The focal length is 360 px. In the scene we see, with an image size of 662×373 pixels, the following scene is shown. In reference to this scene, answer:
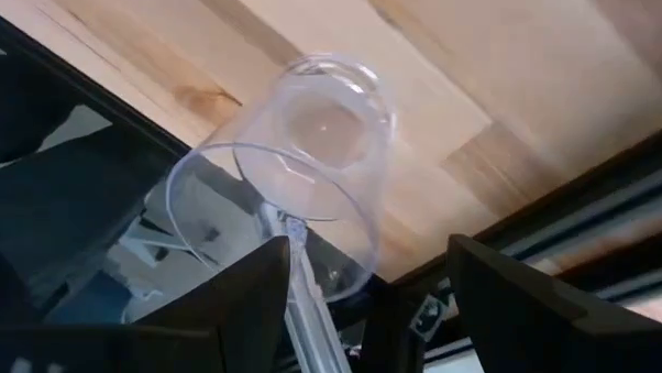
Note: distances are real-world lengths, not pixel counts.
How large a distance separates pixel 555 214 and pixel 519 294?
15.4 cm

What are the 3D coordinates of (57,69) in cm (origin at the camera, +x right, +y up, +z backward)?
(-16.2, 6.9, -21.3)

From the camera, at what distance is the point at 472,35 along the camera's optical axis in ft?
0.492

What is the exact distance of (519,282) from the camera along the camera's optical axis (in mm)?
73

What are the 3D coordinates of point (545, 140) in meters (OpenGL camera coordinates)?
(0.107, 0.023, -0.174)

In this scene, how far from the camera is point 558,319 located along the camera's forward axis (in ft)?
0.194

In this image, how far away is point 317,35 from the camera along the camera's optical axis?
16.7 cm

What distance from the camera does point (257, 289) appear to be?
74mm

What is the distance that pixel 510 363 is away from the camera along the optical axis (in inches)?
2.86

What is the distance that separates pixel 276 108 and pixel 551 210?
16.1 cm

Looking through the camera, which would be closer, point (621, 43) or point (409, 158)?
point (621, 43)

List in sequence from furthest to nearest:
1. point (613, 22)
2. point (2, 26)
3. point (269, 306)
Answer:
1. point (2, 26)
2. point (613, 22)
3. point (269, 306)

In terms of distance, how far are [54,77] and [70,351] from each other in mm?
245

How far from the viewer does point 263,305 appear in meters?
0.078

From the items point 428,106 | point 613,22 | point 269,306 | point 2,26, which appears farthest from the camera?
point 2,26

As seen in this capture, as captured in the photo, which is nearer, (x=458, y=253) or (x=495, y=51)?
(x=458, y=253)

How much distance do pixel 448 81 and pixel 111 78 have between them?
0.191 metres

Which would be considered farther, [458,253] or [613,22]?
[613,22]

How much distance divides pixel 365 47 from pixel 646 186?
15.1 cm

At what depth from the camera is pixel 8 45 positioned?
20.8cm

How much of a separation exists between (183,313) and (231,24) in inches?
6.02

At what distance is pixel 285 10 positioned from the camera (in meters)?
0.163

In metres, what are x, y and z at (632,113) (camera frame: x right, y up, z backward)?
(0.136, 0.033, -0.155)
